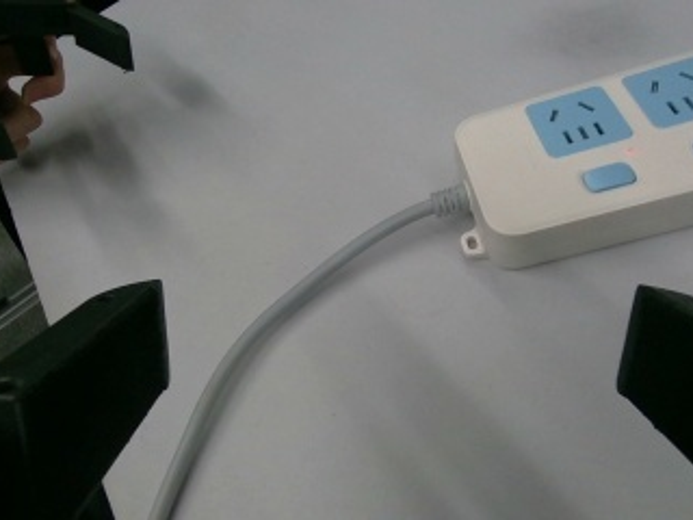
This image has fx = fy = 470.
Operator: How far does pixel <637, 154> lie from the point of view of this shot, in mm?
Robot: 185 mm
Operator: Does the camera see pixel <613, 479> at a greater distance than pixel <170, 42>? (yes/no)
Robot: No
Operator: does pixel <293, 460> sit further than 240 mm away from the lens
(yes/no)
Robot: No
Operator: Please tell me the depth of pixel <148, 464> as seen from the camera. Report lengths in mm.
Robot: 206 mm
